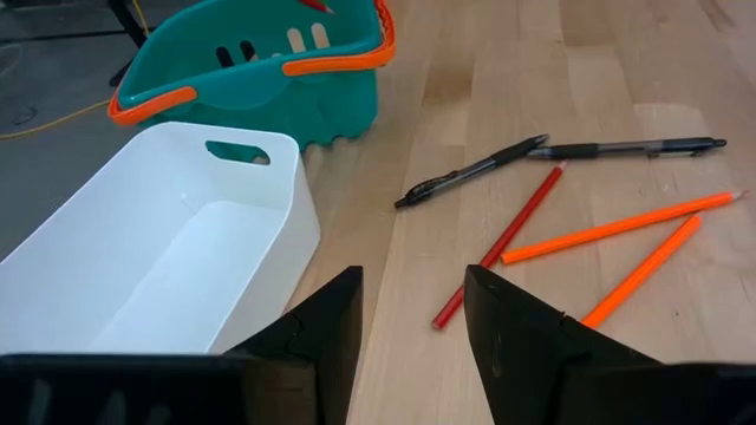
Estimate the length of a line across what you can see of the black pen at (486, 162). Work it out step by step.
True size ≈ 14.2 cm
Edge pixels: (395, 204), (548, 135)
Size in pixels = √((548 − 395)² + (204 − 135)²) = 168 px
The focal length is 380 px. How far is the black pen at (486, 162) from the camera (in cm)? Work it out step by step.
Depth = focal length × true size / size in pixels = 380 × 14.2 / 168 = 32.1 cm
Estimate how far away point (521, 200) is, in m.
0.289
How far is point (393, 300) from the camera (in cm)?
25.4
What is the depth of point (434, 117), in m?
0.366
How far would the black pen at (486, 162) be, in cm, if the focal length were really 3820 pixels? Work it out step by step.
Depth = focal length × true size / size in pixels = 3820 × 14.2 / 168 = 322.9 cm
